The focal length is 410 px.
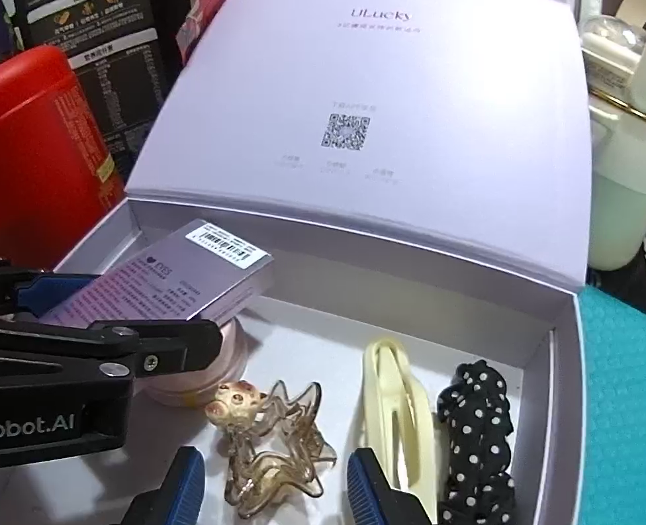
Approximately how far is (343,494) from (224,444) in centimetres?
5.4

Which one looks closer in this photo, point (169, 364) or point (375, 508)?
point (375, 508)

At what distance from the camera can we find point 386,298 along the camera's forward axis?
182 mm

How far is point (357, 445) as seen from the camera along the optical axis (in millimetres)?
152

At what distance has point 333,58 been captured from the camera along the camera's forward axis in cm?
19.5

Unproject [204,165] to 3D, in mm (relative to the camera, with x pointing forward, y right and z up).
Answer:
(191, -56, 49)

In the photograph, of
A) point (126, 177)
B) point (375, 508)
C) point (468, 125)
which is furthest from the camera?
point (126, 177)

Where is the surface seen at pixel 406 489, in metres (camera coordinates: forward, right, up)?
(0.110, 0.028, -0.068)

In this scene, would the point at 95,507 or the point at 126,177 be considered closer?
the point at 95,507

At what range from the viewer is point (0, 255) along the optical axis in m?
0.182

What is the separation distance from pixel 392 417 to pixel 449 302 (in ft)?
0.205

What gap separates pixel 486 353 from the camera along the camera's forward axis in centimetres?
17.8

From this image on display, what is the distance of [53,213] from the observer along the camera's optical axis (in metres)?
0.186

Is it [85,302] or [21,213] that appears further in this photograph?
[21,213]

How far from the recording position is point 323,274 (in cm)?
18.7

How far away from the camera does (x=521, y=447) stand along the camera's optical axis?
14.0cm

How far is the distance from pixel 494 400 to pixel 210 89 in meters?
0.206

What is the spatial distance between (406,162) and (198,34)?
0.537ft

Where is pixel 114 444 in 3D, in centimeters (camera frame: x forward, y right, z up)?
(7.5, -4.6, -3.9)

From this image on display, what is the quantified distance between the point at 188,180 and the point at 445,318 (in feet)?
0.448

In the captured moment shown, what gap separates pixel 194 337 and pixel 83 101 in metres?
0.166

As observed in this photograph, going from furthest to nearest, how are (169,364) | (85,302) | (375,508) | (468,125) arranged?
(468,125) → (85,302) → (169,364) → (375,508)

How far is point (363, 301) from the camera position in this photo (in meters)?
0.188
